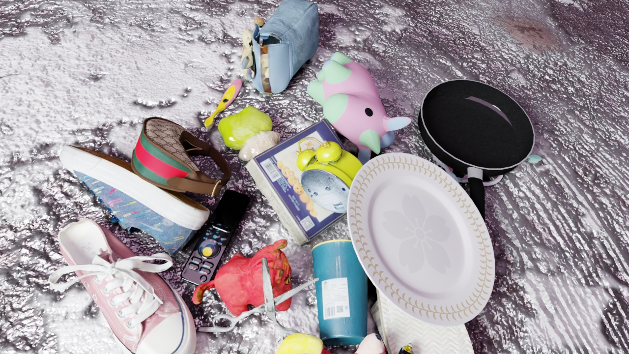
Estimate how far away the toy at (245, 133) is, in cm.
73.5
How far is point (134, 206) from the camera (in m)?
0.59
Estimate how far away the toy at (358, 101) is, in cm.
77.8
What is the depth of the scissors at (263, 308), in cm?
54.6
